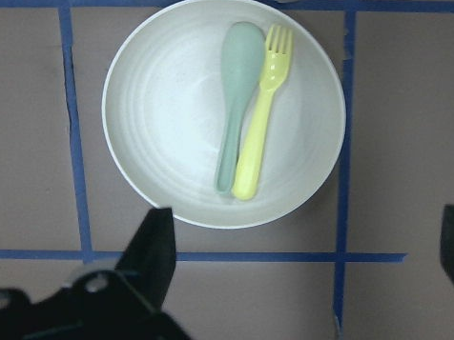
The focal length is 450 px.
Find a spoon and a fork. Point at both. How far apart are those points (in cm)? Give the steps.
Spoon: pixel (242, 54), depth ≈ 37.7 cm
Fork: pixel (278, 42), depth ≈ 37.0 cm
Difference across the image ≈ 3.2 cm
Depth difference = 37.7 - 37.0 = 0.7 cm
Total distance = sqrt(difference across the image^2 + depth difference^2) = sqrt(3.2^2 + 0.7^2) = 3.3 cm
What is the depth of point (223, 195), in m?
0.419
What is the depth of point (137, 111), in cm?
39.7
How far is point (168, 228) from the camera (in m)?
0.137
